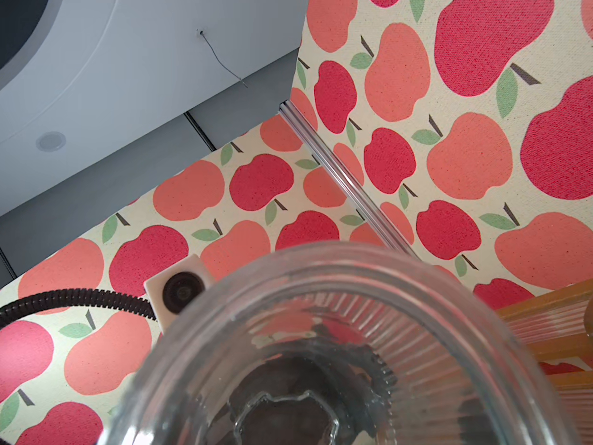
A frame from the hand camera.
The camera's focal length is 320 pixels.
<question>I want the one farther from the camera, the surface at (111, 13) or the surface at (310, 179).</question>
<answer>the surface at (111, 13)</answer>
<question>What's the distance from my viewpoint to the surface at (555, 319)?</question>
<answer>320 millimetres</answer>
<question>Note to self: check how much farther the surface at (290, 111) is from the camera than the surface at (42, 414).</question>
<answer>308 millimetres</answer>
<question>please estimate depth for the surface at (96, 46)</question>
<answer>1626 millimetres</answer>
